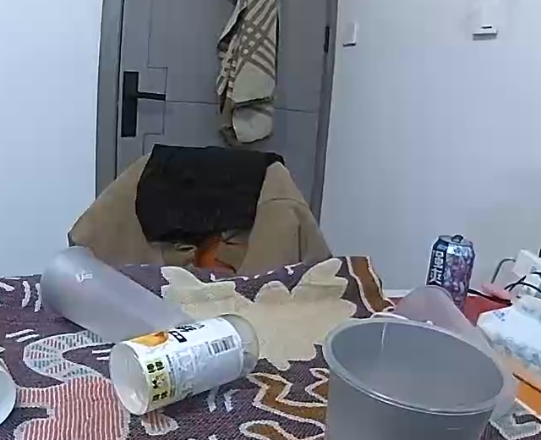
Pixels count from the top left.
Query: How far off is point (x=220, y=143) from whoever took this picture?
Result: Approximately 1.949m
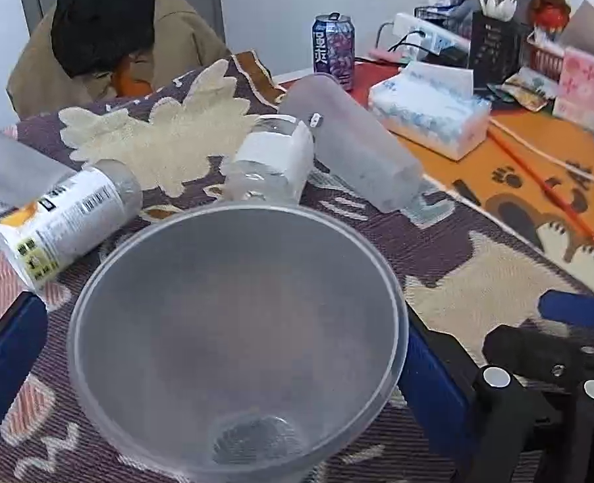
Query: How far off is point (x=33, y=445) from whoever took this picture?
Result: Approximately 0.189m
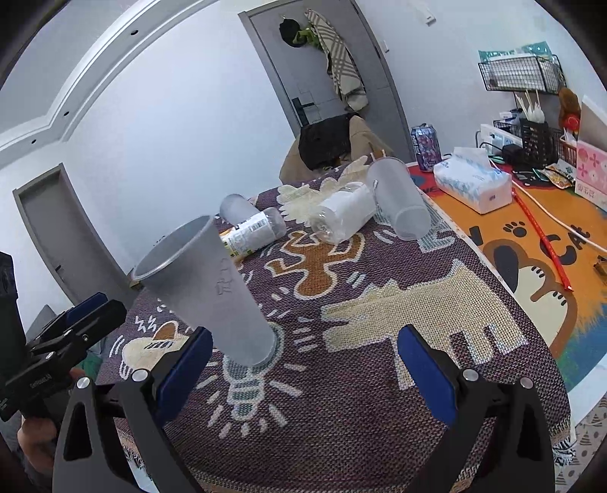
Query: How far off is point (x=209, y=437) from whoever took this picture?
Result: Approximately 0.166m
